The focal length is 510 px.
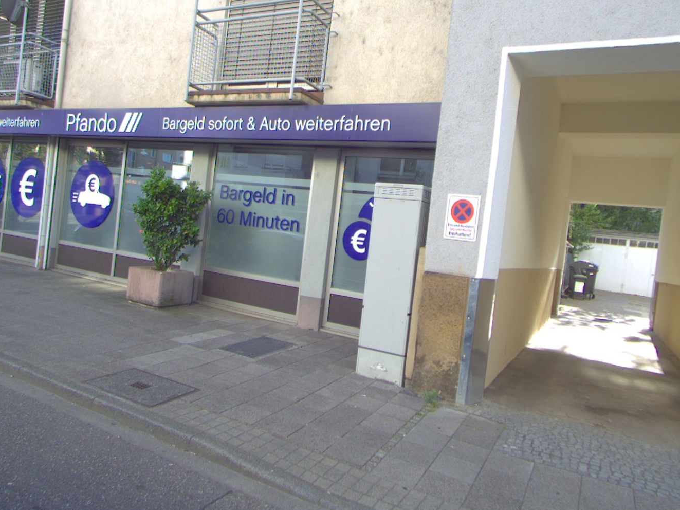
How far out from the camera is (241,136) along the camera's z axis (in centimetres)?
694

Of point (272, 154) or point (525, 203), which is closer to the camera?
point (525, 203)

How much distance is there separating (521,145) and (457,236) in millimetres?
1682

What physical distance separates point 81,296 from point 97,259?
1687 mm

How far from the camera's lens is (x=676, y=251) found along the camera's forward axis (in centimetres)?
1028

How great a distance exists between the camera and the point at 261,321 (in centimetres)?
719

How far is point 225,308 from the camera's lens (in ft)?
25.1

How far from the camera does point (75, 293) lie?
773 centimetres

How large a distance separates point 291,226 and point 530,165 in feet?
10.7

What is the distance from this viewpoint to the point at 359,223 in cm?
675

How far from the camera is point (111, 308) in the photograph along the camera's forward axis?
6.96 metres

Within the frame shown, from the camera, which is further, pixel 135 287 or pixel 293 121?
pixel 135 287

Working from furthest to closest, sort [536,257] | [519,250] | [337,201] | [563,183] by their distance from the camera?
[563,183] → [536,257] → [337,201] → [519,250]

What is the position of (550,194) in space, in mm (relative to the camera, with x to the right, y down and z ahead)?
(3725, -1027, 9067)

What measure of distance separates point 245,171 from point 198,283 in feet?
6.67

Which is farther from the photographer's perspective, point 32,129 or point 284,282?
point 32,129

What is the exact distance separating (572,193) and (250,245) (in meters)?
9.75

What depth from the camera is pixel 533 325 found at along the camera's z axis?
8.75 m

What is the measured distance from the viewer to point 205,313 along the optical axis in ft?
24.1

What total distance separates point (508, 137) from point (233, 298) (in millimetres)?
4642

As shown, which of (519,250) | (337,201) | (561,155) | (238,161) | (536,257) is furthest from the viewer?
(561,155)

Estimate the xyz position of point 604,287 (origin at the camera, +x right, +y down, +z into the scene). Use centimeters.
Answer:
(1383, 163, 2693)

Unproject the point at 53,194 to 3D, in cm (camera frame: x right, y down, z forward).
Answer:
(-542, -110, 946)
